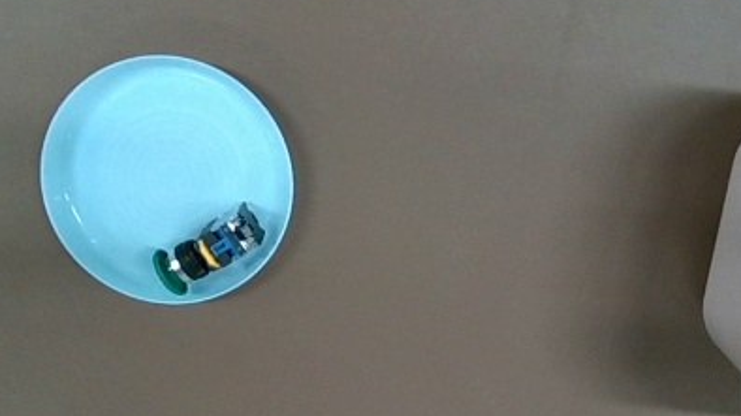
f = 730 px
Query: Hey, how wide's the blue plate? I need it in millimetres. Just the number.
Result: 186
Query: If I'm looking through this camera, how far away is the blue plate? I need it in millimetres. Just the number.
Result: 543
